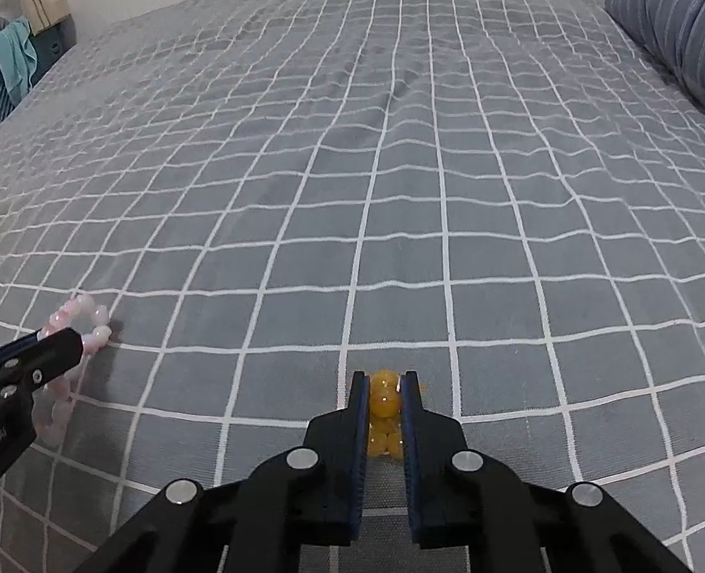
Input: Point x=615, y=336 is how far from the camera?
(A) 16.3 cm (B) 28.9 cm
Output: A
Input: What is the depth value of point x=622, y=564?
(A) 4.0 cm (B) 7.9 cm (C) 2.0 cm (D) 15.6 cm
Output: A
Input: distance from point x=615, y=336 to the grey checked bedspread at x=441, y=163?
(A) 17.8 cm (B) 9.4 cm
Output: A
